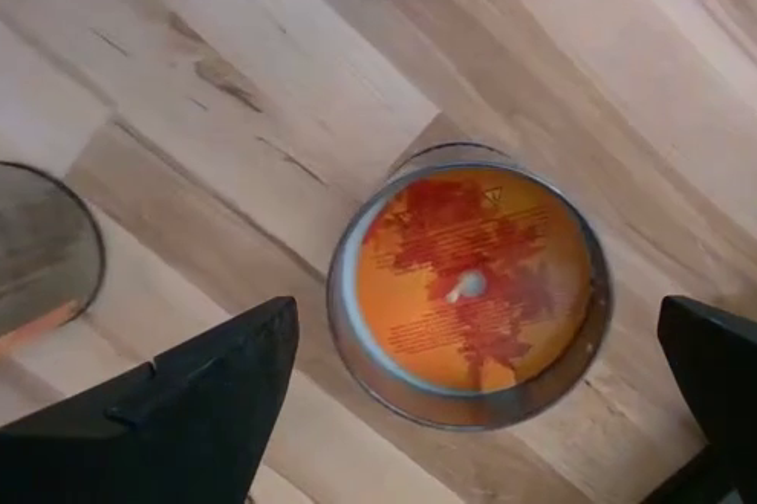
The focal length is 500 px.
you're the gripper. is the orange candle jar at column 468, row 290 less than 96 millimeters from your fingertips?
yes
